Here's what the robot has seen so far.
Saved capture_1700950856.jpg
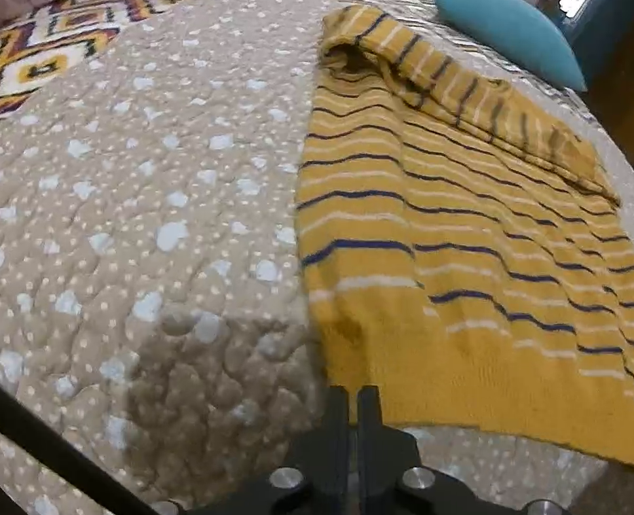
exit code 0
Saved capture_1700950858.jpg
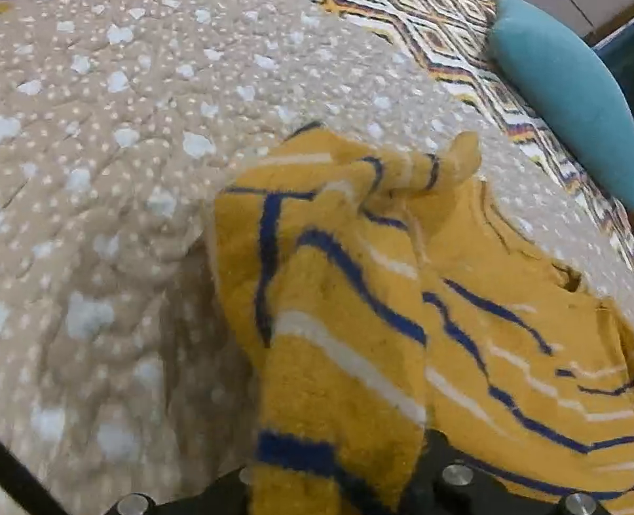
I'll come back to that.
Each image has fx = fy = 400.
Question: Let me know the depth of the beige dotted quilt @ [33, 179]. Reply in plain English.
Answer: The distance between the lens and the beige dotted quilt @ [33, 179] is 0.129 m.

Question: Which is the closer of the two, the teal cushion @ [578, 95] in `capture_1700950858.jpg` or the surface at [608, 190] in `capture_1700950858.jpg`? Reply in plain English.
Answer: Of the two, the teal cushion @ [578, 95] in `capture_1700950858.jpg` and the surface at [608, 190] in `capture_1700950858.jpg`, the one nearest the camera is the teal cushion @ [578, 95] in `capture_1700950858.jpg`.

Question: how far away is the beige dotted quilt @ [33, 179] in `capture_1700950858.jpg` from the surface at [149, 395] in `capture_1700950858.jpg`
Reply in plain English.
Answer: The actual distance between the surface at [149, 395] in `capture_1700950858.jpg` and the beige dotted quilt @ [33, 179] in `capture_1700950858.jpg` is close to 0.096 m.

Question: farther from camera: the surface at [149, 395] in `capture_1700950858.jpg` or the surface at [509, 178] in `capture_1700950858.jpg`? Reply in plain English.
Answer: Between the surface at [149, 395] in `capture_1700950858.jpg` and the surface at [509, 178] in `capture_1700950858.jpg`, the object deeper in the scene is the surface at [509, 178] in `capture_1700950858.jpg`.

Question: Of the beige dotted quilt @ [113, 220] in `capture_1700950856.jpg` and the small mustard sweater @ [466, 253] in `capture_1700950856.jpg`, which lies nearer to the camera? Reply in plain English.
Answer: Comparing how far the beige dotted quilt @ [113, 220] in `capture_1700950856.jpg` and the small mustard sweater @ [466, 253] in `capture_1700950856.jpg` are from the camera, the nearer is the beige dotted quilt.

